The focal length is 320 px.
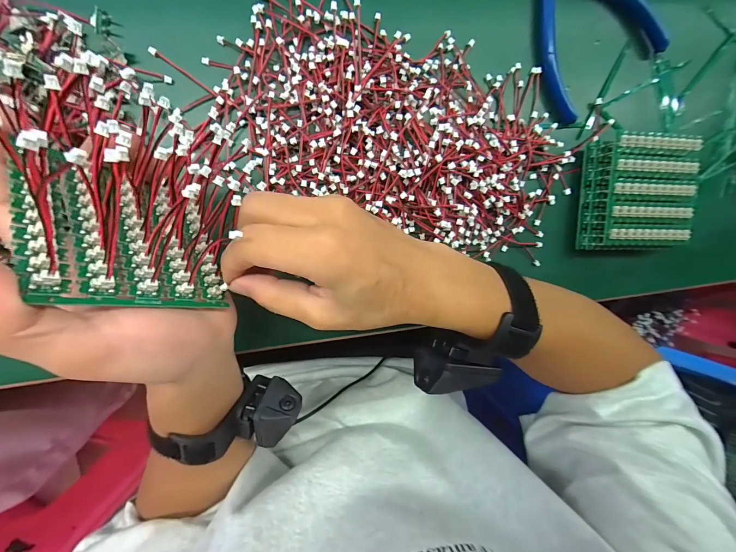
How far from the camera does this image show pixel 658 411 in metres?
0.229

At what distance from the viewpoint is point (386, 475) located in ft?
0.944

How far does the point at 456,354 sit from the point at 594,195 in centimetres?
18.0

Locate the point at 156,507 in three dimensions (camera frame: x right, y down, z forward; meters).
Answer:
(-0.166, 0.182, 0.251)

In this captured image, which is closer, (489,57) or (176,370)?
(176,370)

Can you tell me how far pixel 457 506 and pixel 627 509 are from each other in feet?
0.371

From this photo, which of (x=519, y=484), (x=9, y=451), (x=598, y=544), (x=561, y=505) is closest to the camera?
(x=598, y=544)

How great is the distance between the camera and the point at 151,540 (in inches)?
8.51

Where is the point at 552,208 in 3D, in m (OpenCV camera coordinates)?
(0.158, -0.058, 0.273)

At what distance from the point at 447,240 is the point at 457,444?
19.7 cm

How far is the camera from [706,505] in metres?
0.191

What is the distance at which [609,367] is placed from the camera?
0.242 meters

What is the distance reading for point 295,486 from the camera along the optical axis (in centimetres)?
24.5

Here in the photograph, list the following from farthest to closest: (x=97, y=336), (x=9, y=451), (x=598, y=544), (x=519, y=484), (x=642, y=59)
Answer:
(x=9, y=451) > (x=642, y=59) > (x=519, y=484) > (x=598, y=544) > (x=97, y=336)

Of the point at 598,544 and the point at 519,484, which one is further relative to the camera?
the point at 519,484

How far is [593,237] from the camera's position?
0.873ft

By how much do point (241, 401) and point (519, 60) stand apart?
34.0 centimetres

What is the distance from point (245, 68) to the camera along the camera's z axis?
22.7 cm

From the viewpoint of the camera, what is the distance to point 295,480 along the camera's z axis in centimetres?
24.9

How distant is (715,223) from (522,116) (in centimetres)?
24.4

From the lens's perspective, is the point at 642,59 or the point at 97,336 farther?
the point at 642,59

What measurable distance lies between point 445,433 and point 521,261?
185 mm

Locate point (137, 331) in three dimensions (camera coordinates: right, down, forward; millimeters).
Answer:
(-104, 25, 143)
